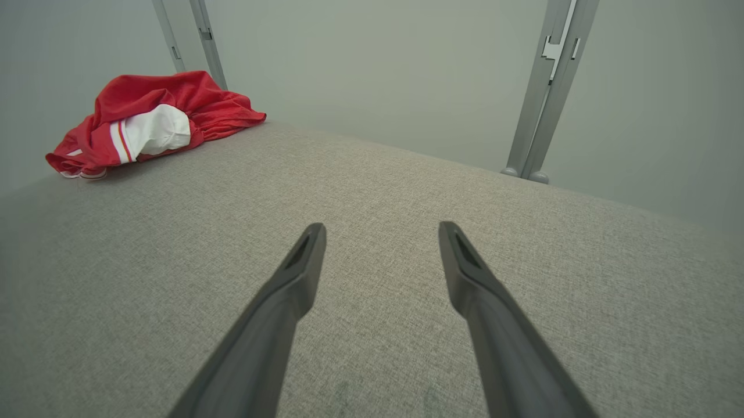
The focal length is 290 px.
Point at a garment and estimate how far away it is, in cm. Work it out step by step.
Pixel: (158, 114)
Endpoints: (136, 75), (162, 155)
Size in the image = sqrt((162 - 136)^2 + (155 - 75)^2) = 84 px
Actual size ≈ 11.7 cm
Depth = focal length * actual size / size in the image = 290 * 11.7 / 84 = 40.4 cm
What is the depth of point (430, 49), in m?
0.555
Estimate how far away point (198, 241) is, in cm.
24.8
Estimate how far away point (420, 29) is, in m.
0.546
